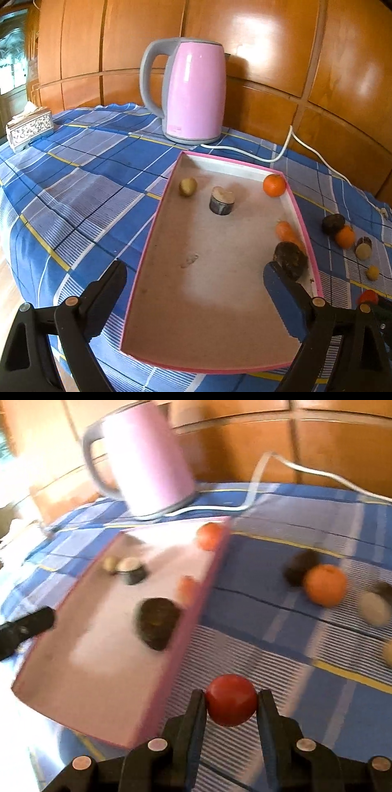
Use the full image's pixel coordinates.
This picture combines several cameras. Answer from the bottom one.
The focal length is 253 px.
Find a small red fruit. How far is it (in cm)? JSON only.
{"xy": [231, 699], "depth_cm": 11.0}
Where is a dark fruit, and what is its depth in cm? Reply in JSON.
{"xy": [300, 565], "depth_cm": 22.9}
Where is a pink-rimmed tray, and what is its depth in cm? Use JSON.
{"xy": [191, 626], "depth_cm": 22.3}
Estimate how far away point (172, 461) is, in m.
0.377
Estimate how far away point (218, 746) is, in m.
0.159
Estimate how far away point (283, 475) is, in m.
0.441
